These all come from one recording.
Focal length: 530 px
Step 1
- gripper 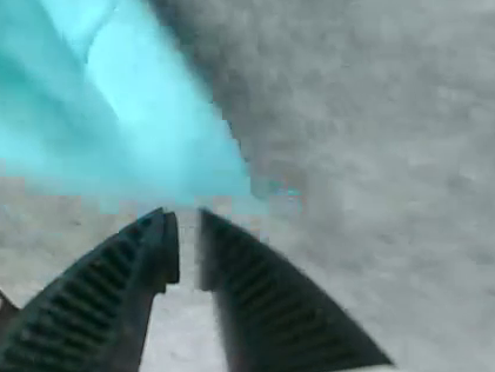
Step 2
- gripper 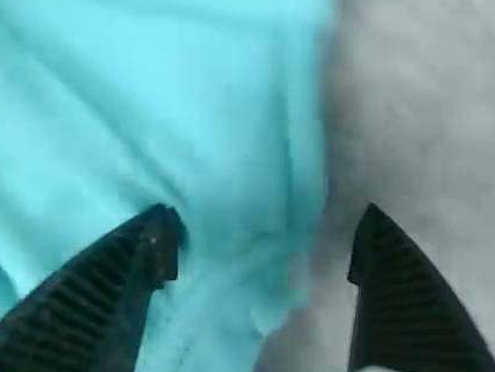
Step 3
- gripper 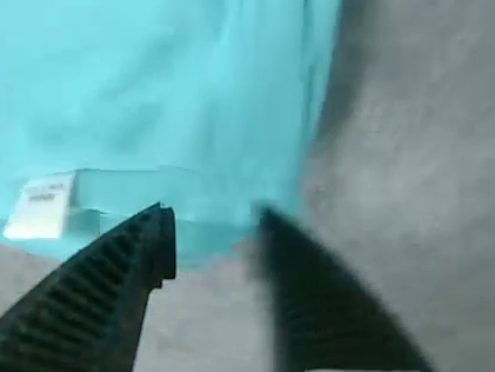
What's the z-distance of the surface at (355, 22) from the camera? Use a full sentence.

The distance from the camera to the surface at (355, 22) is 0.160 m.

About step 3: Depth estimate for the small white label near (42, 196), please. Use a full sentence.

Seen from the camera, the small white label near (42, 196) lies at a depth of 0.162 m.

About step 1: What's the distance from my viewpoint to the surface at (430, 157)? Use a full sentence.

From the lens, the surface at (430, 157) is about 0.199 m away.

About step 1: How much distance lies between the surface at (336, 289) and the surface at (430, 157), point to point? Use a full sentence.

The real-world distance between the surface at (336, 289) and the surface at (430, 157) is approximately 0.072 m.

